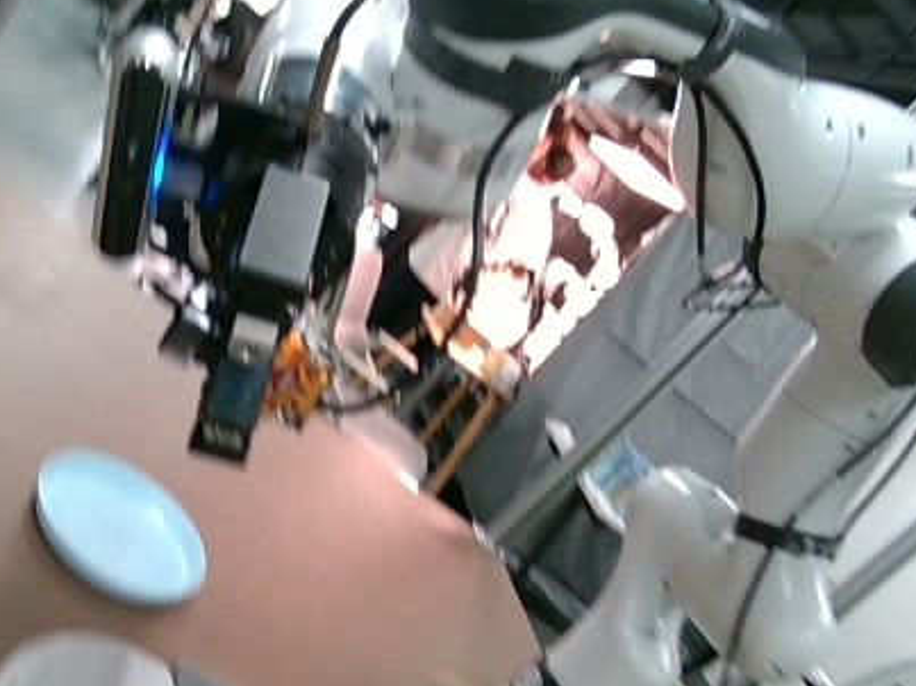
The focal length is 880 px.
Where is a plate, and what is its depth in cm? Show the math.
Position in the image: (110, 519)
Endpoints: (46, 457), (188, 599)
Size in the image = √((188 - 46)² + (599 - 457)²) = 201 px
Real size ≈ 19.4 cm
Distance from the camera = focal length · real size / size in the image = 880 · 19.4 / 201 = 84.9 cm
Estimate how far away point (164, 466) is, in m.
1.04
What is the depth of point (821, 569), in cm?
71.3
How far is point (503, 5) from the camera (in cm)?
46.9
